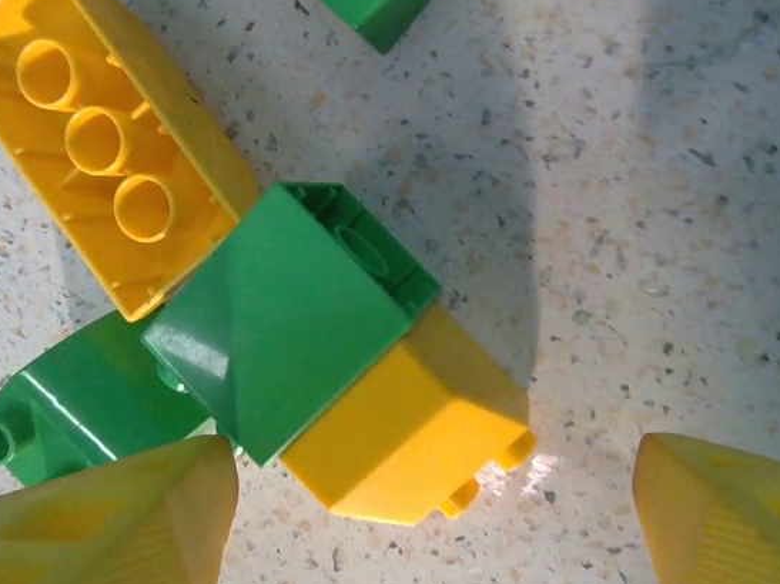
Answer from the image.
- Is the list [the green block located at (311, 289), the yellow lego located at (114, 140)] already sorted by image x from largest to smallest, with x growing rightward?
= yes
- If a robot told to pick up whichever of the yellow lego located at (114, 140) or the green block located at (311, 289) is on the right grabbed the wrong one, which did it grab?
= the yellow lego
